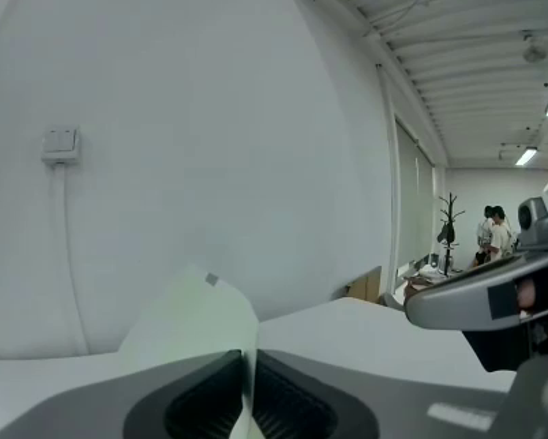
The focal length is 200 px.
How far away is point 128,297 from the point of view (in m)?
0.403

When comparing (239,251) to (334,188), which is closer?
(239,251)

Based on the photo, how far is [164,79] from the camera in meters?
0.478

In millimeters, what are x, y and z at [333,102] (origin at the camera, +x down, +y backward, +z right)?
(-607, -1017, 314)

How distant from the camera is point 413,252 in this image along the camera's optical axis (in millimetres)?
2841

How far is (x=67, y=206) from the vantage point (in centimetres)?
32.7

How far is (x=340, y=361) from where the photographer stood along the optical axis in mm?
371

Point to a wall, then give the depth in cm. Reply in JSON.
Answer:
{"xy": [194, 112], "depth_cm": 53.6}

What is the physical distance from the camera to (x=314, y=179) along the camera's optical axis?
86.9 cm

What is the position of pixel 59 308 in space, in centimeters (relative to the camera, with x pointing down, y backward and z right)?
(18.9, -28.9, -48.9)

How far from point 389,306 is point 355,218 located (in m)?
0.757

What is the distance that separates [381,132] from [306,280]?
130.9 cm

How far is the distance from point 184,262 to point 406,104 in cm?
298.3

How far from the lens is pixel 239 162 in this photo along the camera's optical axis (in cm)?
62.9

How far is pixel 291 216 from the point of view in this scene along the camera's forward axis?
2.530 ft

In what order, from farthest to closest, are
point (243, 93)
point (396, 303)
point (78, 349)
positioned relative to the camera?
point (396, 303) > point (243, 93) > point (78, 349)

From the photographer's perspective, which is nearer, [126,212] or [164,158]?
[126,212]

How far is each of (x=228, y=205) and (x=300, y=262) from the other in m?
0.381
